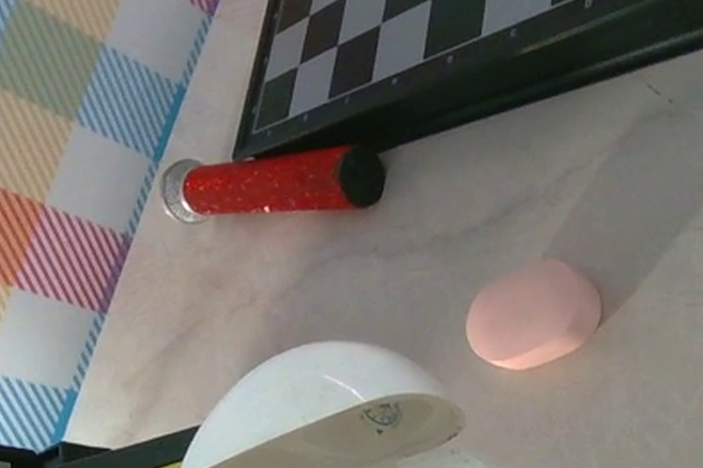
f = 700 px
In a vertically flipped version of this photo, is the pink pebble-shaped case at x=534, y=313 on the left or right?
Right
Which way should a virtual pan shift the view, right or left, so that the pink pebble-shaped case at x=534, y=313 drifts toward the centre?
Right
